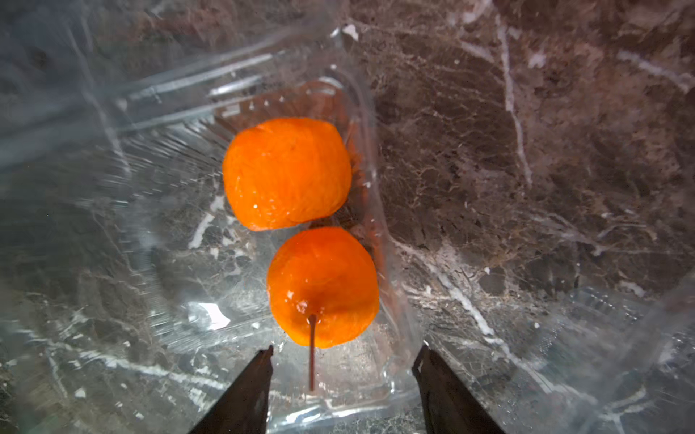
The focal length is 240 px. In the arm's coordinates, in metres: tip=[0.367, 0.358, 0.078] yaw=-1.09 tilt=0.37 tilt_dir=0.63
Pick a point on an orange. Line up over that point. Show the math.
Orange: pixel (322, 272)
Where the gripper would land: (347, 334)
Offset right in the image ≈ -0.012 m
Offset up in the image ≈ 0.027 m
Image right, in the arm's axes = (cos(yaw), sin(yaw)) = (cos(-1.09), sin(-1.09)) = (0.462, -0.887)
Image up, in the arm's axes = (-sin(yaw), cos(yaw)) = (0.887, 0.462)
Move = offset right × image right + offset up × image up = -0.012 × (0.462, -0.887) + 0.027 × (0.887, 0.462) = (0.018, 0.023) m
Target = tip + move = (0.367, 0.358) + (0.018, 0.023) = (0.385, 0.381) m
Length of the move = √(0.018² + 0.023²) = 0.029 m
Already lined up (within 0.02 m)? 0.029 ≥ 0.02, so no
